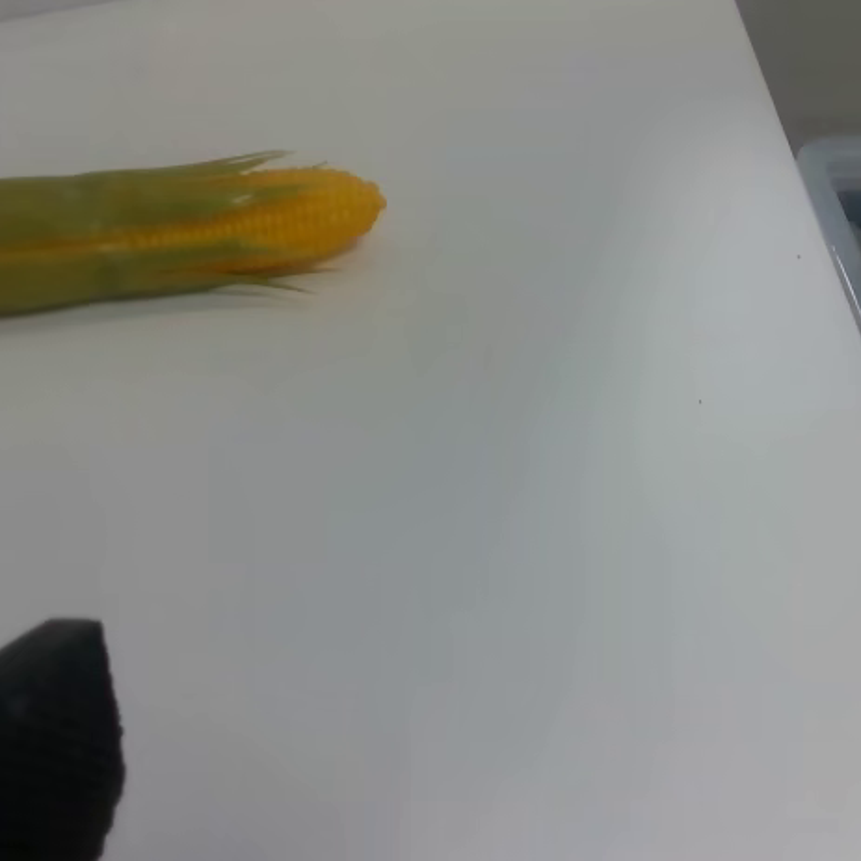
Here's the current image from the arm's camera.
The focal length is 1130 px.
(1) Does the TCP fall short of the corn cob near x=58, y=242 after 800 millimetres along its heading?
Solution: No
(2) To center the gripper on the corn cob, go left or right? Answer in a sentence.
Solution: Horizontally, the corn cob is offset from the gripper to the left.
